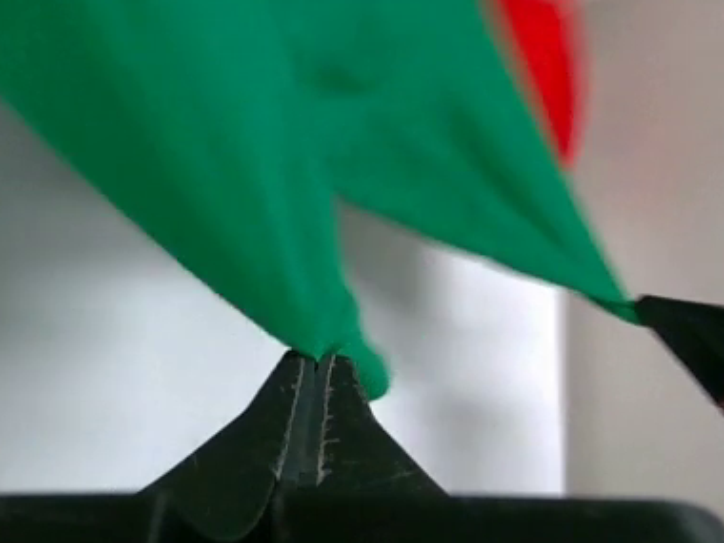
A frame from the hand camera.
<question>How far away from the viewer does point (98, 227) sit?
[a] 39 centimetres
[b] 18 centimetres</question>
<answer>a</answer>
<question>From where the camera stands, is point (382, 294) or point (191, 393) closer?
[a] point (382, 294)
[b] point (191, 393)</question>
<answer>b</answer>
<question>If you stretched a string from point (494, 357) straight to point (214, 389), how long would it be?
[a] 36 centimetres
[b] 10 centimetres
[c] 19 centimetres</question>
<answer>a</answer>
<question>Give me the direct distance from point (191, 393) to point (663, 63).
[a] 78 centimetres
[b] 120 centimetres</question>
<answer>a</answer>
<question>How far does the camera sit from point (214, 389)?
[a] 22 centimetres
[b] 44 centimetres</question>
<answer>b</answer>
<question>In the actual world, point (98, 227) is how far from point (382, 294)?
[a] 37 centimetres
[b] 25 centimetres
[c] 17 centimetres</question>
<answer>b</answer>
<question>Point (663, 63): less than 40 centimetres from camera?
[a] Yes
[b] No</question>
<answer>b</answer>
<question>depth from camera for point (616, 334)
[a] 23 centimetres
[b] 184 centimetres
[c] 92 centimetres
[d] 46 centimetres</question>
<answer>c</answer>
